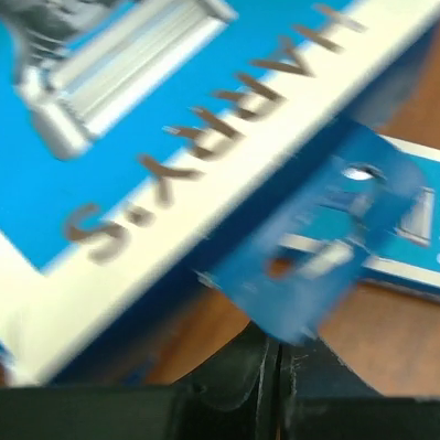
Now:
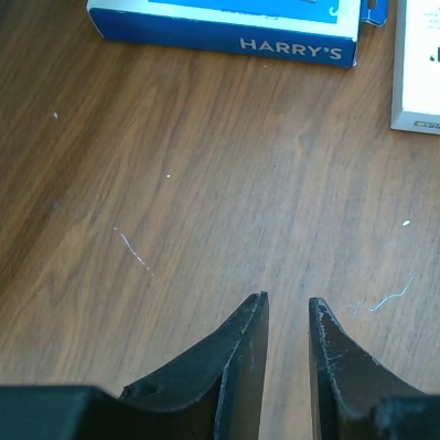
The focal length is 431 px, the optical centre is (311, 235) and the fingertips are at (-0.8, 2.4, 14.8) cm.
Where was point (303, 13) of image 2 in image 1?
[411, 256]
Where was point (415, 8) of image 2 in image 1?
out of view
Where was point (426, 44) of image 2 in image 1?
out of view
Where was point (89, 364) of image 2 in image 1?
out of view
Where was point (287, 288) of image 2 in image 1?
out of view
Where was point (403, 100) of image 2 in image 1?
out of view
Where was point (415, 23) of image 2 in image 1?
out of view
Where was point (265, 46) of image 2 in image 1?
[368, 279]
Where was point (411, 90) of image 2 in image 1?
out of view
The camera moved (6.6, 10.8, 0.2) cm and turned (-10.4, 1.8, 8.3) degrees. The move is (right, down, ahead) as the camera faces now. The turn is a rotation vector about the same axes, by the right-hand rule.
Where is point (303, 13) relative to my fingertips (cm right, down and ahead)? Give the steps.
Match in image 1: (411, 256)
Lens distortion: small
Without the rotation = (411, 256) rotated by (10.4, -1.8, -8.3) degrees = (394, 164)
Disparity in y = 164 - 13 = 151 px
Pixels from centre = 164 - 235 = -71 px
Depth = (focal length * move down - pixels from centre * move ahead) / disparity = (431 * 10.8 - (-71) * 0.2) / 151 = (4654.8 - (-14.2)) / 151 = 4669 / 151 = 30.9 cm
Right of the camera = (x - centre x) * depth / focal length = (303 - 311) * 30.9 / 431 = -0.6 cm
Down from the camera = (y - centre y) * depth / focal length = (13 - 235) * 30.9 / 431 = -15.9 cm
From the fingertips = (right, down, depth) - fingertips = (-0.6, -15.9, 30.9) - (-0.8, 2.4, 14.8) = (0.2, -18.3, 16.1) cm
Would the fingertips close on that exact spot? no
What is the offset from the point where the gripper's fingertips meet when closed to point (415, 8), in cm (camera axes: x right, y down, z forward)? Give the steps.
Match in image 1: out of view, so can't triangulate
Depth: about 30.7 cm
Right of the camera: about 7.5 cm
Down from the camera: about -16.3 cm
From the fingertips = (right, down, depth) - fingertips = (7.5, -16.3, 30.7) - (-0.8, 2.4, 14.8) = (8.3, -18.7, 15.9) cm
Would the fingertips close on that exact spot? no
